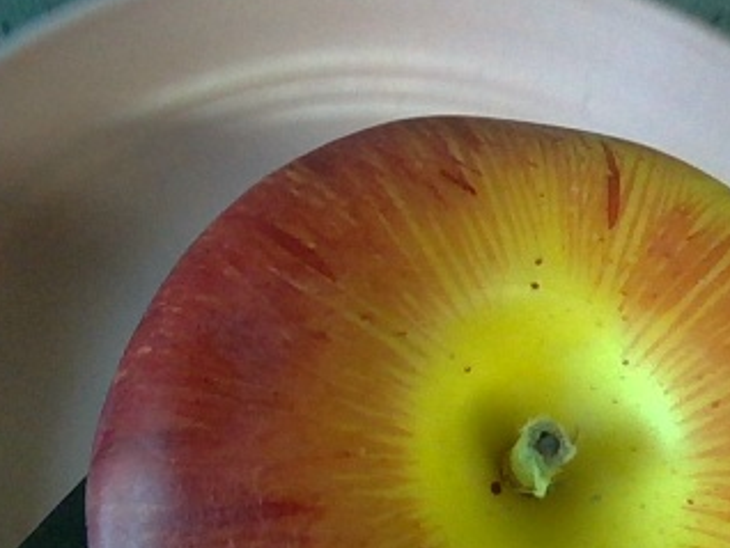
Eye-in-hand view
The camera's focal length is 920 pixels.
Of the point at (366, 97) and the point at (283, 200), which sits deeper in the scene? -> The point at (366, 97).
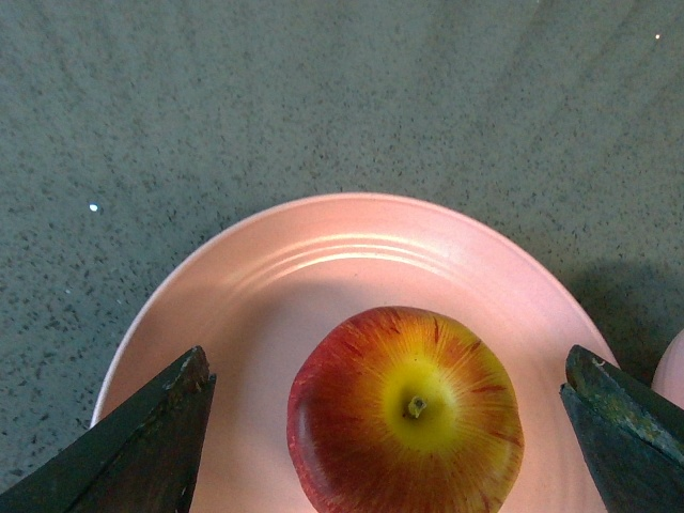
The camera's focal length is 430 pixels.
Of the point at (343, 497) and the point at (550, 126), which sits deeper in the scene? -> The point at (550, 126).
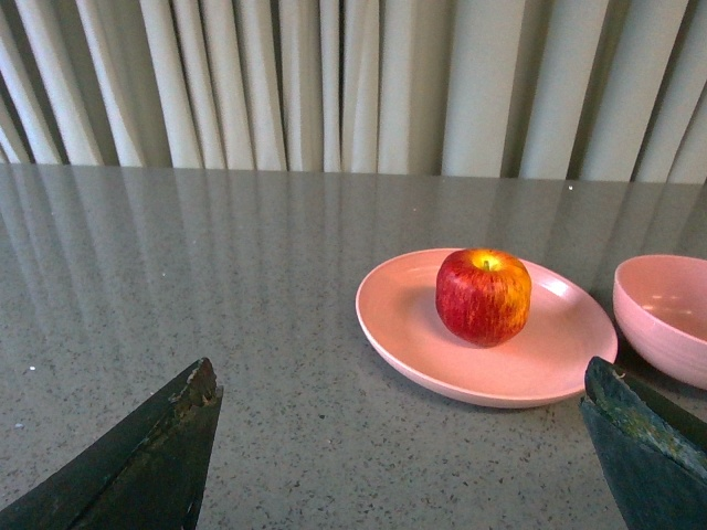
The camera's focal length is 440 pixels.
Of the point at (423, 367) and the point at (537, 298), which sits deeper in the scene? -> The point at (537, 298).
